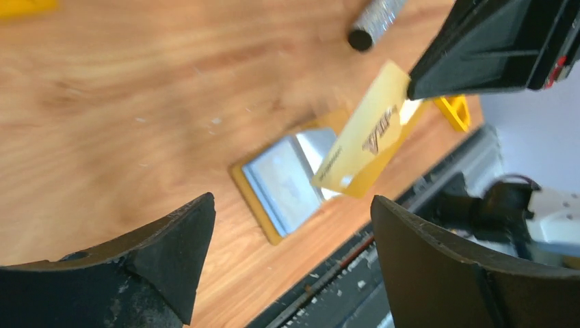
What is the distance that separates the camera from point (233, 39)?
1.024ft

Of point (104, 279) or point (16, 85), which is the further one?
point (16, 85)

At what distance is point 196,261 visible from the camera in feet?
0.401

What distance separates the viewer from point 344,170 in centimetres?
19.0

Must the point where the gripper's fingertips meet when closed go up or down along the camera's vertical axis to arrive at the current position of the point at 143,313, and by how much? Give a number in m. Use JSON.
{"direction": "down", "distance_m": 0.022}

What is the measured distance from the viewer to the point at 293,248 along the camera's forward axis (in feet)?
1.167

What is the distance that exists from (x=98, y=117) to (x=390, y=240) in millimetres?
245

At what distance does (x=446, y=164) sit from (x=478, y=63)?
1.406ft

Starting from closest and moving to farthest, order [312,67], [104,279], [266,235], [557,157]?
[104,279] → [266,235] → [312,67] → [557,157]

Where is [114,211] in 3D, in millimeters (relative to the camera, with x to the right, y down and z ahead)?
(-153, 38, 248)

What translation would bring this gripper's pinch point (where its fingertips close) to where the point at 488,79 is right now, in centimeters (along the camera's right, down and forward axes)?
(12.9, -7.5, 4.4)

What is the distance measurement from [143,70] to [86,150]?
84 mm

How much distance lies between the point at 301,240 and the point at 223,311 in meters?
0.117

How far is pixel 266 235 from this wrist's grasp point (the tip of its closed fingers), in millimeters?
195

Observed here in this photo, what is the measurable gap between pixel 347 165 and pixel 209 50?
0.200m

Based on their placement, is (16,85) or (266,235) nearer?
(16,85)

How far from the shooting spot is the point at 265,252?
1.092ft

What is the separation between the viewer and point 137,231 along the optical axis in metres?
0.096

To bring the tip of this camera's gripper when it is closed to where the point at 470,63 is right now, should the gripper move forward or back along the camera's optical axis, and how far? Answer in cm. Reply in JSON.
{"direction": "forward", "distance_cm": 2.9}

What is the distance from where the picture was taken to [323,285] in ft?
1.278

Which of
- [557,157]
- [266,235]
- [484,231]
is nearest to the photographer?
[266,235]

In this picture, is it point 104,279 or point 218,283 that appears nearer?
point 104,279

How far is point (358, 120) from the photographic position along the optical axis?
0.577 feet

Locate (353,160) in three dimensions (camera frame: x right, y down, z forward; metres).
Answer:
(0.037, -0.004, 0.189)

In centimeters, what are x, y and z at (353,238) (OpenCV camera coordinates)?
(8.2, 10.1, 41.7)

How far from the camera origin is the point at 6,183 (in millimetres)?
210

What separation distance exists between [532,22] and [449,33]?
0.049 m
